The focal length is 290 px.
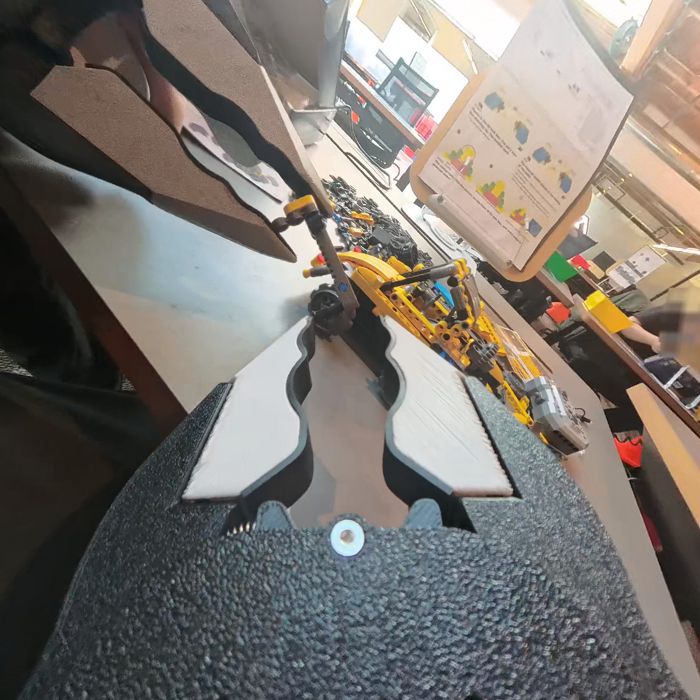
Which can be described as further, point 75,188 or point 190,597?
point 75,188

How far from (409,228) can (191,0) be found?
526 millimetres

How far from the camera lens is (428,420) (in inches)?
3.16

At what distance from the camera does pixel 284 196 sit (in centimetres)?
34.0

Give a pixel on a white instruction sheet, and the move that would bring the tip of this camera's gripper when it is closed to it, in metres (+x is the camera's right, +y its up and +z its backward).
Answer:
(526, 125), offset (0.324, 0.397, -0.384)

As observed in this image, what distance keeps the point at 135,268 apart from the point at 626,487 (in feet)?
2.082

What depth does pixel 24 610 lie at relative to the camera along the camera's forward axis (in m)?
0.147

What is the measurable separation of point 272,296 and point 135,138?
124 mm

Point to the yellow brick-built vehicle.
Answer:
(428, 303)

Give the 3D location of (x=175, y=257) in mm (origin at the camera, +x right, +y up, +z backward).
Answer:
(-114, 60, -191)

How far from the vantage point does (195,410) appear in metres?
0.083

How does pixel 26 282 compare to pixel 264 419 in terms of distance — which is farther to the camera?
pixel 26 282

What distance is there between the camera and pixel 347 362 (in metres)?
0.230

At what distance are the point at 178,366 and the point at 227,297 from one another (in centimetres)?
6.6

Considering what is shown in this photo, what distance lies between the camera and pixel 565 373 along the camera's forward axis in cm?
63.2

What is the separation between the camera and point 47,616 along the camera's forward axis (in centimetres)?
15.3

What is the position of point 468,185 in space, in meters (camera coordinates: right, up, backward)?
(0.221, 0.307, -0.547)

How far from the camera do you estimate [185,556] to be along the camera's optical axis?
0.052 meters
